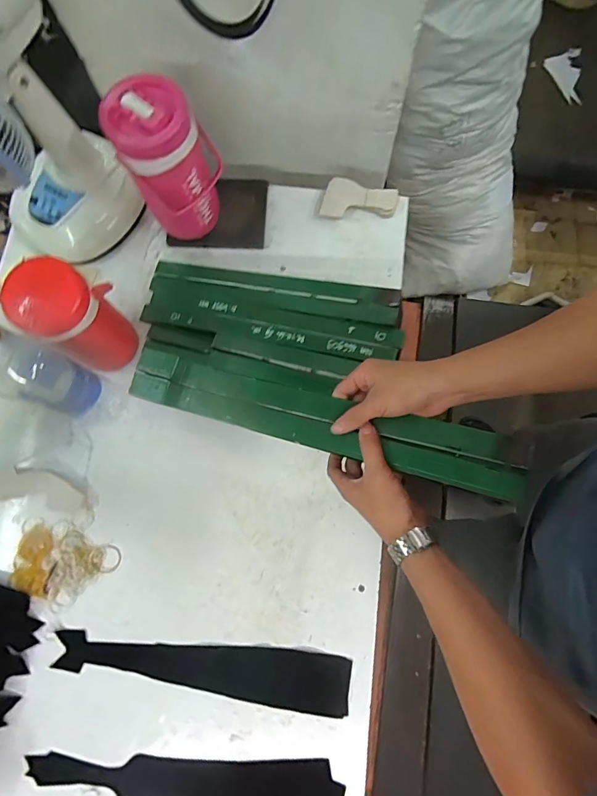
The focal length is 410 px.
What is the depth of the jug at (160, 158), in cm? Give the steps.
Endpoints: (122, 79), (213, 230)
Physical size ≈ 31.0 cm
Size in the image = √((213 − 122)² + (230 − 79)²) = 176 px
Distance from the camera = focal length × physical size / size in the image = 410 × 31.0 / 176 = 72.2 cm
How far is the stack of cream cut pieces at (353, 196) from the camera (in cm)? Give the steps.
Endpoints: (322, 196), (395, 210)
Physical size ≈ 15.5 cm
Size in the image = √((395 − 322)² + (210 − 196)²) = 74 px
Distance from the camera = focal length × physical size / size in the image = 410 × 15.5 / 74 = 85.9 cm
